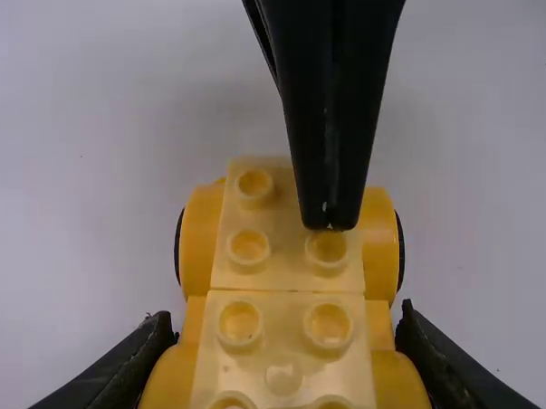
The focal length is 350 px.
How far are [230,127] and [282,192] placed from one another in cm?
8.7

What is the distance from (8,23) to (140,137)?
0.155 metres

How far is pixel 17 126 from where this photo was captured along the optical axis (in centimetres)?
16.5

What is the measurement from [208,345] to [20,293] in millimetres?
88

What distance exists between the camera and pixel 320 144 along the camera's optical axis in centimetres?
6.1

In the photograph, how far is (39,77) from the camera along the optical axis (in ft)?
0.618

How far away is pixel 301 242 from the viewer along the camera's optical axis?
7.4 centimetres

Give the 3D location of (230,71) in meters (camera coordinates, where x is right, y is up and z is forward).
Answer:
(-0.022, 0.070, 0.185)

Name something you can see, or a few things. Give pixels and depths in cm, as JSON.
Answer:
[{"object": "yellow chassis", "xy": [287, 304], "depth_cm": 6.7}]

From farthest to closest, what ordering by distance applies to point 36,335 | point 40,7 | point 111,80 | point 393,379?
point 40,7 > point 111,80 > point 36,335 > point 393,379

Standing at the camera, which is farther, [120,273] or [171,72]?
[171,72]

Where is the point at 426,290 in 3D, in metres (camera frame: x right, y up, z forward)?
(0.048, -0.027, 0.110)

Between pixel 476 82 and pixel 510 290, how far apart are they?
112mm

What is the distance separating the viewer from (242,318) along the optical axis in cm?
6.6

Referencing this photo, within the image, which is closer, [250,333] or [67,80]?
[250,333]

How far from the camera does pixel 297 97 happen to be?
2.26 inches

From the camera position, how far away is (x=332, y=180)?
0.063 metres

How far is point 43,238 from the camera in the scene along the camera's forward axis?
12.7cm
